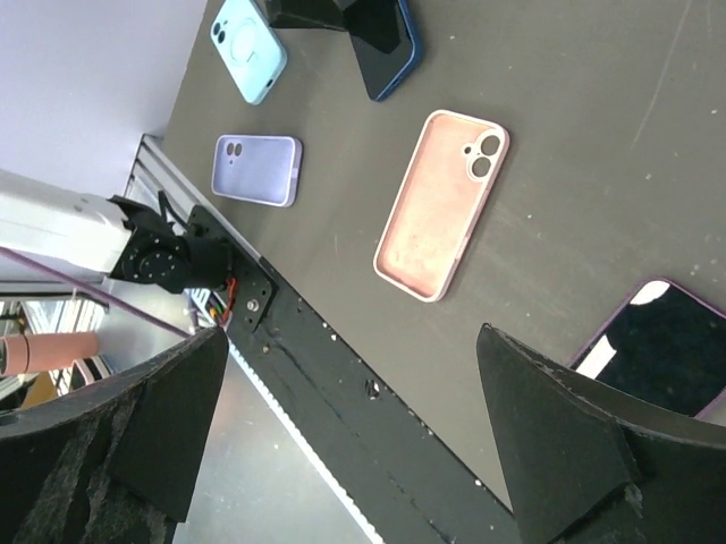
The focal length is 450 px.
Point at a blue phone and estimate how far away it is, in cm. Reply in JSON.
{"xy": [251, 50], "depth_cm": 52.3}
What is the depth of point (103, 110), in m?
0.648
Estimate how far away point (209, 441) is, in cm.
57.3
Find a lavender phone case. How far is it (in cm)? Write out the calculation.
Position in the image: (255, 169)
Edges: (251, 200), (261, 136)
Apparent span = √((261 − 251)² + (200 − 136)²) = 65 px
Real span ≈ 7.5 cm
Distance = focal length × real span ÷ apparent span = 450 × 7.5 ÷ 65 = 51.9 cm
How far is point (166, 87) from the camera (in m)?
0.678
